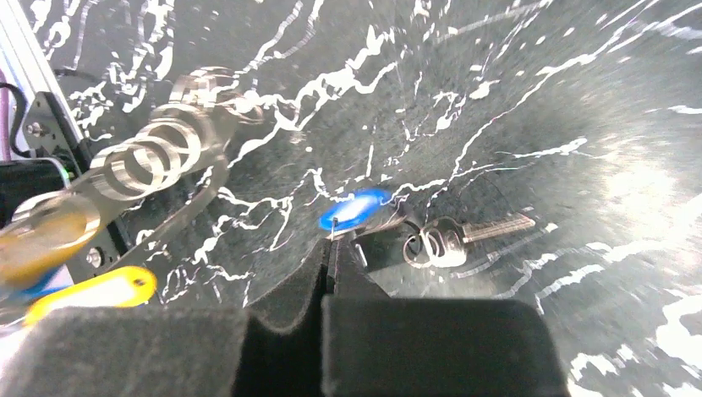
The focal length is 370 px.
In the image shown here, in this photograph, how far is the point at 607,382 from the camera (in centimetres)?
16.1

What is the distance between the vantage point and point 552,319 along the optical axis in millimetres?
168

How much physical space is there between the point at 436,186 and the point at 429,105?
41 millimetres

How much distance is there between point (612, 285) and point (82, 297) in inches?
9.09

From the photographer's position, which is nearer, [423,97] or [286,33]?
[423,97]

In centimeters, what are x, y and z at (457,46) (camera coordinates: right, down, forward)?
(5.0, -7.2, 17.3)

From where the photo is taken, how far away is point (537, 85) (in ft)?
0.522

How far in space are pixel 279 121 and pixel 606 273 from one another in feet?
0.620

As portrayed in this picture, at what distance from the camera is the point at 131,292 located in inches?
6.73

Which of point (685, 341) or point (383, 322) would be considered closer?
point (383, 322)

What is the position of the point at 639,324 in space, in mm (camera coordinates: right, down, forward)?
(122, 53, 152)

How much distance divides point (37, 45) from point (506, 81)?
0.443 meters

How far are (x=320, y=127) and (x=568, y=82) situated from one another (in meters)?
0.126

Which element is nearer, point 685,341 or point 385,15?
point 685,341

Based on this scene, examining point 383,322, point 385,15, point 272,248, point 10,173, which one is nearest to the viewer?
point 383,322

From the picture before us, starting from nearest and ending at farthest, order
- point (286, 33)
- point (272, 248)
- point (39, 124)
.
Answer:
point (286, 33)
point (272, 248)
point (39, 124)

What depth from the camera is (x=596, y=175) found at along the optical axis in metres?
0.153

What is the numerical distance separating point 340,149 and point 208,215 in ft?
0.412

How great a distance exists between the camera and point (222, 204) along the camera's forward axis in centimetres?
26.4

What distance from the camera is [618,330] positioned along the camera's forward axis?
156mm

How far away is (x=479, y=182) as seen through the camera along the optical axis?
17.6cm

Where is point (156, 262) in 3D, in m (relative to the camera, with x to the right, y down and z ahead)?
(-0.167, 0.055, 0.313)

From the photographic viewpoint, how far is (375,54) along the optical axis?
0.193 m
